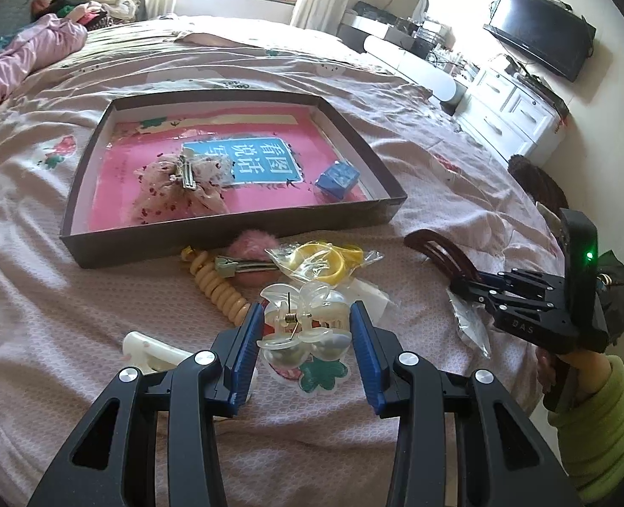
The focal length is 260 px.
**I'm trying to tell which is farther from the camera, pixel (453,282) or pixel (490,378).**
pixel (453,282)

**What's the straight distance from pixel (257,91) over to pixel (170,328)? Use centimeters.**
31.3 cm

**I want to know how far pixel (486,139) is from the camera. Use centimeters.**
109.8 cm

